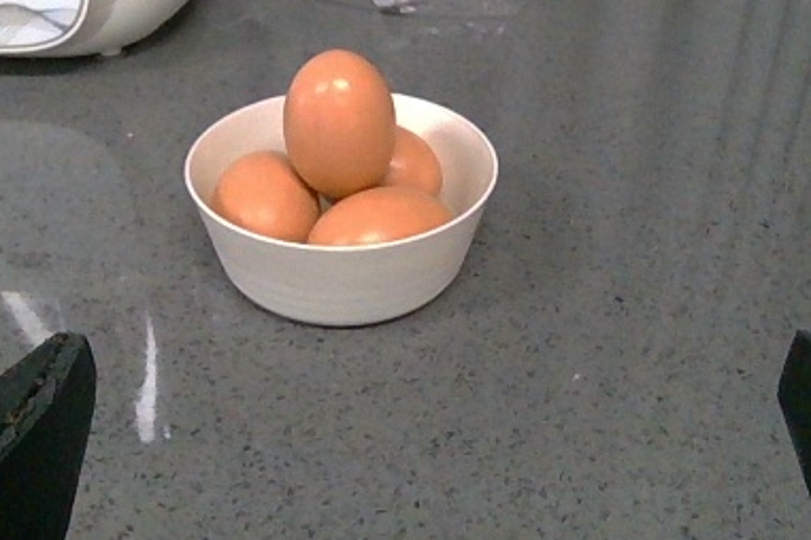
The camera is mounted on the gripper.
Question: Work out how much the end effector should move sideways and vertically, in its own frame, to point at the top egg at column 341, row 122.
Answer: left: 1 cm, down: 7 cm

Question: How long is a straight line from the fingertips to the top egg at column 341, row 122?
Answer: 20 cm

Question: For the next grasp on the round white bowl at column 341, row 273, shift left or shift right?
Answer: left

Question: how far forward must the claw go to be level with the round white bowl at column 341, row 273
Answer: 15 cm

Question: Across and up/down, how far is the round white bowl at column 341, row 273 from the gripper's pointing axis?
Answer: left: 1 cm, down: 10 cm

